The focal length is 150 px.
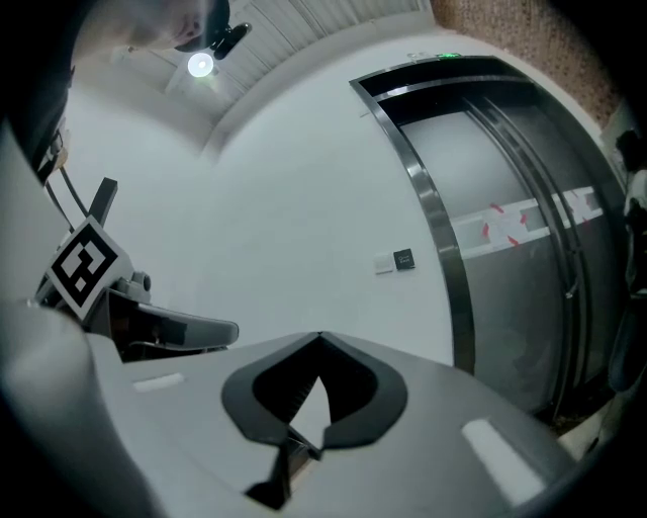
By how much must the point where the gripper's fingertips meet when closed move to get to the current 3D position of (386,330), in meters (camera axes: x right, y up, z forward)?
(0.300, -0.288, 0.545)

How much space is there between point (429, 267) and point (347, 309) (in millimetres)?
445

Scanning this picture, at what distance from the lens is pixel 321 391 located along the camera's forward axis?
0.707m

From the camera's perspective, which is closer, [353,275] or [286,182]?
[353,275]

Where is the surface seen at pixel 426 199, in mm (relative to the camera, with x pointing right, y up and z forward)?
(485, 277, 627)

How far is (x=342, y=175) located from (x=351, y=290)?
0.721m

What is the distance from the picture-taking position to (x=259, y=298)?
42.52 inches

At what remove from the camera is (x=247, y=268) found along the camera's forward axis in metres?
1.202

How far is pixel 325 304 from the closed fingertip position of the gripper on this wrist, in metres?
0.750

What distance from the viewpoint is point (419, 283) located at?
0.623 meters

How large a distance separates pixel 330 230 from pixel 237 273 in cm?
95.0

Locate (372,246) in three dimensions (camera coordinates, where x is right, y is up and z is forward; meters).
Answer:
(0.246, 0.059, 0.760)

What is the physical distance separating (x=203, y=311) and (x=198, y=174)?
9.082 feet

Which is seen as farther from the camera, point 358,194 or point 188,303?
point 188,303

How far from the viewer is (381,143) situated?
824 mm

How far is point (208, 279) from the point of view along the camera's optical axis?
60.14 inches

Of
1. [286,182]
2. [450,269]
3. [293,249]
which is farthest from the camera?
[286,182]

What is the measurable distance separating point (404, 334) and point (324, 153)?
1.273 m

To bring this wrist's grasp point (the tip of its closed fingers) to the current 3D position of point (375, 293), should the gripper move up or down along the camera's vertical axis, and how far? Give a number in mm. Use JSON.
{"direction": "down", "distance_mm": 122}

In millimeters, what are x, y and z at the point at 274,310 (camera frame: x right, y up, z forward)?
(-344, -360, 994)

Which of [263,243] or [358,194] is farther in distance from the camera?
[263,243]

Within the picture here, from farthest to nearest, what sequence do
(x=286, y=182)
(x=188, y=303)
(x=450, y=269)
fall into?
1. (x=188, y=303)
2. (x=286, y=182)
3. (x=450, y=269)

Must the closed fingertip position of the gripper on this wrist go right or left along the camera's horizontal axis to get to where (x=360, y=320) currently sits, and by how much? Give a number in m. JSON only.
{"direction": "right", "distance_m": 0.186}

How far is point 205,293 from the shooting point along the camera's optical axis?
5.022ft

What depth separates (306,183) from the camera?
1047mm

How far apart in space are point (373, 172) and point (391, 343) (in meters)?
0.931

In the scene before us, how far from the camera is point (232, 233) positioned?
141.1cm
